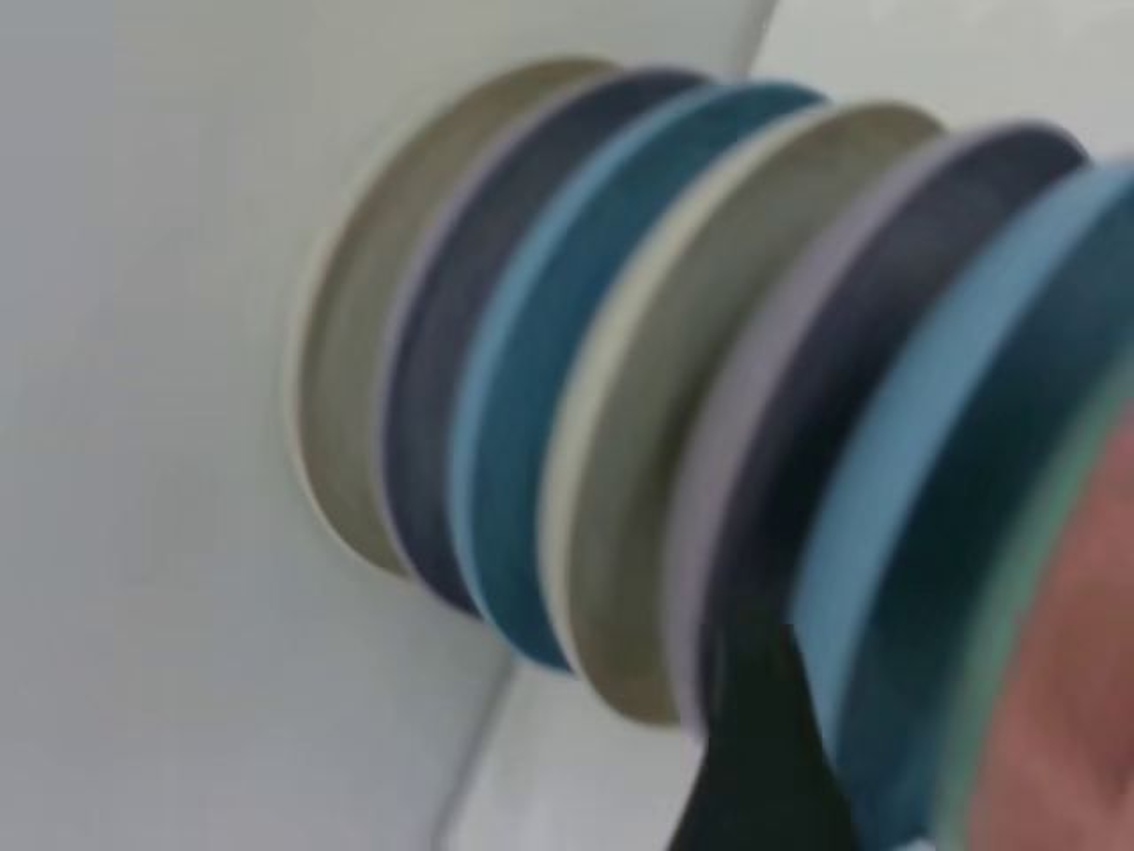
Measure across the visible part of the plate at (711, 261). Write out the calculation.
Actual span ~ 15.4 cm
Edge pixels: (572, 658), (817, 109)
Span in the image = sqrt((817 - 572)**2 + (658 - 109)**2) = 601 px
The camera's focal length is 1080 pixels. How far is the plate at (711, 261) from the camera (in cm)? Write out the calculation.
Depth = focal length * actual span / span in the image = 1080 * 15.4 / 601 = 27.7 cm
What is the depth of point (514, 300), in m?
0.27
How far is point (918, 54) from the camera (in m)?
0.43
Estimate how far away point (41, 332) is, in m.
0.27
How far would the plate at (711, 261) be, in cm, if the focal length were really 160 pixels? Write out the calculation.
Depth = focal length * actual span / span in the image = 160 * 15.4 / 601 = 4.1 cm
